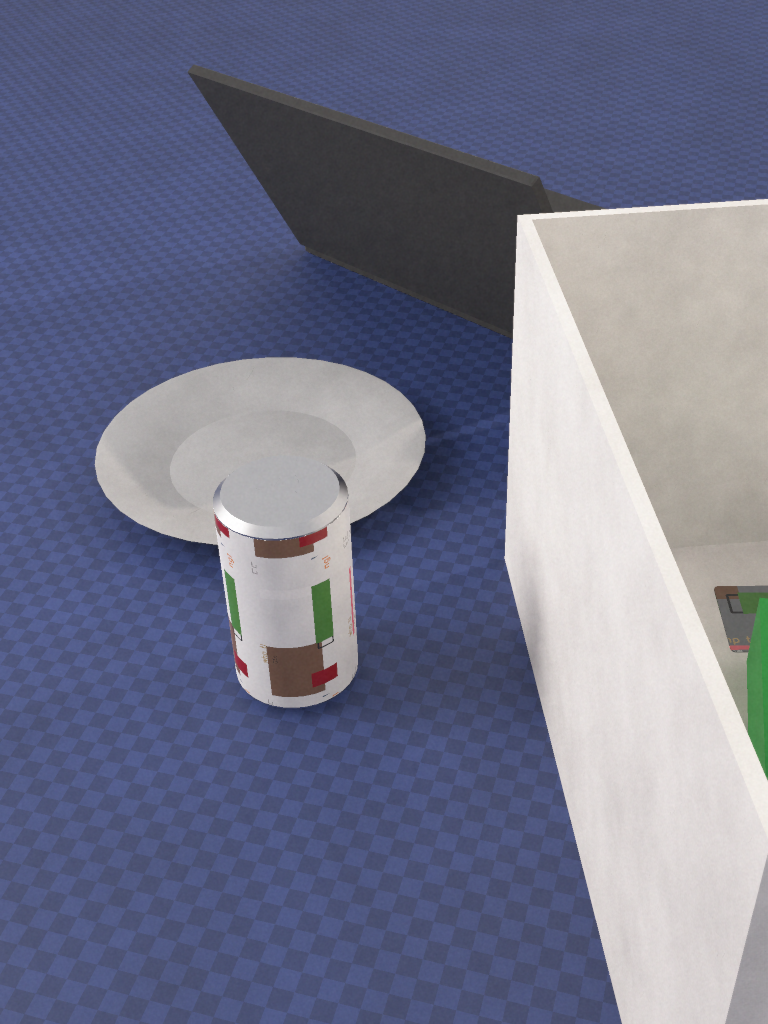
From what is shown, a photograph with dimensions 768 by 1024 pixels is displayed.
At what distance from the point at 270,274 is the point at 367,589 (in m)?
0.413

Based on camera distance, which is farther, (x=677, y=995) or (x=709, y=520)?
(x=709, y=520)

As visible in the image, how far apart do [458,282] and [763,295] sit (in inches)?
12.69

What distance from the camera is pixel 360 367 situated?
933mm

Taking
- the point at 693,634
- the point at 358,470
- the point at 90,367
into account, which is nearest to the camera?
the point at 693,634

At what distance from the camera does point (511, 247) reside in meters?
0.830

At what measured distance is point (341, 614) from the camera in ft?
2.082

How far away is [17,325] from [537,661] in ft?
1.811

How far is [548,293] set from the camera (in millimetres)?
556

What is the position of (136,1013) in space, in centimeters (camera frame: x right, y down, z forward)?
(-10.4, 21.0, 52.6)

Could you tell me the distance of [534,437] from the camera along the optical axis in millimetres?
619

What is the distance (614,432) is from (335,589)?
201 mm

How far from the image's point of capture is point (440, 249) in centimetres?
90.6

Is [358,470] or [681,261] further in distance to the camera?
[358,470]

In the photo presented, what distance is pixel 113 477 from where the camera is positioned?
0.802 m

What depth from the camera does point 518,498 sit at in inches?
26.92

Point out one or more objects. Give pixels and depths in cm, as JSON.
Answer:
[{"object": "plate", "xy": [250, 421], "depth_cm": 87.3}]

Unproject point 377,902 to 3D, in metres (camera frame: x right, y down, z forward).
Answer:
(-0.003, 0.176, 0.566)
